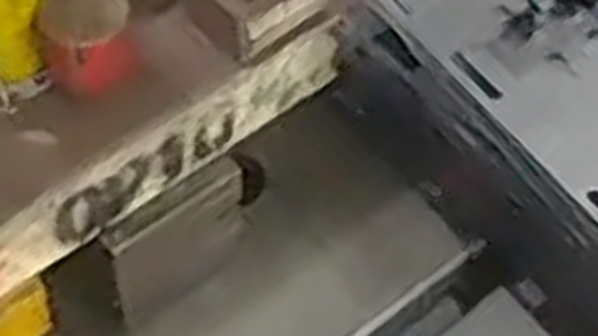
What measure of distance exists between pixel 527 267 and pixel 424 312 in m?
0.065

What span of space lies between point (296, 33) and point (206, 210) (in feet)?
0.330

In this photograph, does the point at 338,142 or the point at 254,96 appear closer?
the point at 254,96

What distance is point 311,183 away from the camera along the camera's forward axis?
713 mm

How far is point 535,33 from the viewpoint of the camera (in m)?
0.698

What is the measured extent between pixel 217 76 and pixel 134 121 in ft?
0.150

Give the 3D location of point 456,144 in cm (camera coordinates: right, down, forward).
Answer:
(8.5, -1.3, 68.9)

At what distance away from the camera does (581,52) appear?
67.4 cm

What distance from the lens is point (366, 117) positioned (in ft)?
2.396

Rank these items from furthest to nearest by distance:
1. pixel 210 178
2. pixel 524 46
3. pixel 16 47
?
pixel 524 46
pixel 210 178
pixel 16 47

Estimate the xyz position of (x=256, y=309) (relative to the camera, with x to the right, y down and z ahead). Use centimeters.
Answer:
(-2.3, 7.6, 69.1)

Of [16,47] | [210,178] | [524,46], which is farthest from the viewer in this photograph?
[524,46]

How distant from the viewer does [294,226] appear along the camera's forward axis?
0.706 metres

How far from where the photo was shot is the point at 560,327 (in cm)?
66.6

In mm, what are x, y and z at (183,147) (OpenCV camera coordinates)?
(-53, -9, 593)

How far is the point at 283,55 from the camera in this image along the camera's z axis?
1.960ft

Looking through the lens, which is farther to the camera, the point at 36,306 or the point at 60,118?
the point at 36,306

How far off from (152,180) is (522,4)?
229mm

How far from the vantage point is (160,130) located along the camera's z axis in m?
0.575

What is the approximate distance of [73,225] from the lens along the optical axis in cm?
57.5

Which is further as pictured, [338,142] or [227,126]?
[338,142]

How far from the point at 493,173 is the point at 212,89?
6.71 inches

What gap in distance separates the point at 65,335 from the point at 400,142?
21.0 cm
